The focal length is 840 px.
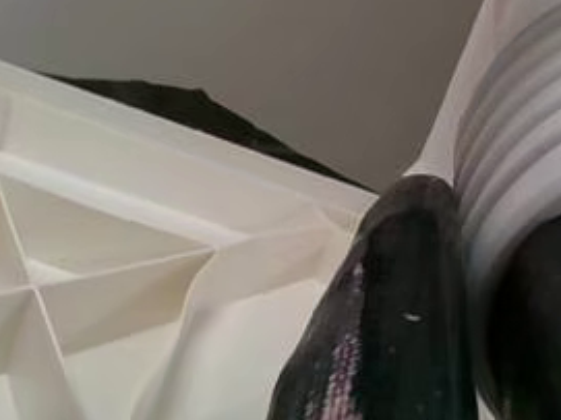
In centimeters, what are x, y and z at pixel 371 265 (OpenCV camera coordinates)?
(0.7, 0.4, 6.8)

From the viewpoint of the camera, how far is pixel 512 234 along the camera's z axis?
0.071 m

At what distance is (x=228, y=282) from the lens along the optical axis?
0.430 meters

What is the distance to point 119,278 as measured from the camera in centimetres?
38.5

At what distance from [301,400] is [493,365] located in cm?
1.9

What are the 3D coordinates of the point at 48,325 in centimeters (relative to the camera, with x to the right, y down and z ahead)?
(-8.9, 4.4, 34.8)

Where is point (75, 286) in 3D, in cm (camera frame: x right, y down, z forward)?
(-8.4, 3.1, 37.1)

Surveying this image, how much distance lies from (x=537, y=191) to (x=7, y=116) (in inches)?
19.21

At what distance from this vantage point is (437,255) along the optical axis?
0.068m

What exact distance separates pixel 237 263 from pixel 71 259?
0.079 meters

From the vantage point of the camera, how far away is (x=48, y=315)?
1.152ft

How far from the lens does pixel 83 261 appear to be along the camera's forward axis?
0.426 metres

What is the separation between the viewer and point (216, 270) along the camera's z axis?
42.3 cm

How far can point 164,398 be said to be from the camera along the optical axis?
1.119 ft

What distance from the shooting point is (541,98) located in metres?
0.079
